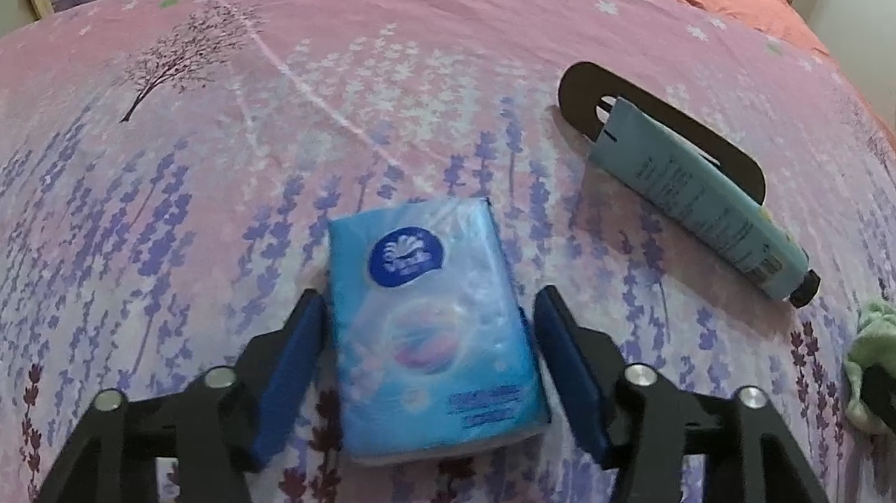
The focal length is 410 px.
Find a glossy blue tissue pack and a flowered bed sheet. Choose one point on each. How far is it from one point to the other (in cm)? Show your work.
Glossy blue tissue pack: at (439, 375), depth ≈ 9.2 cm
Flowered bed sheet: at (121, 192), depth ≈ 15.3 cm
Gap across the image ≈ 15.5 cm
Depth gap = 15.3 - 9.2 = 6.1 cm
Straight-line distance = sqrt(gap across the image^2 + depth gap^2) = sqrt(15.5^2 + 6.1^2) = 16.7 cm
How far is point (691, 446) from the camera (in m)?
0.061
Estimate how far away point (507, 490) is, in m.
0.092
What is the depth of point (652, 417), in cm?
6.0
